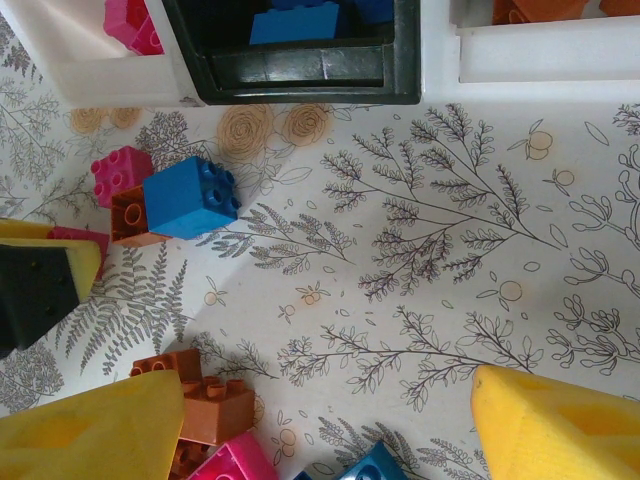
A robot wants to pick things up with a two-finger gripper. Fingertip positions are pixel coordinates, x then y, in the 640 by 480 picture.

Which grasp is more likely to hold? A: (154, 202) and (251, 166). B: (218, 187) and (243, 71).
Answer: A

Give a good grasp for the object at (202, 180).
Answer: [[199, 263], [215, 143]]

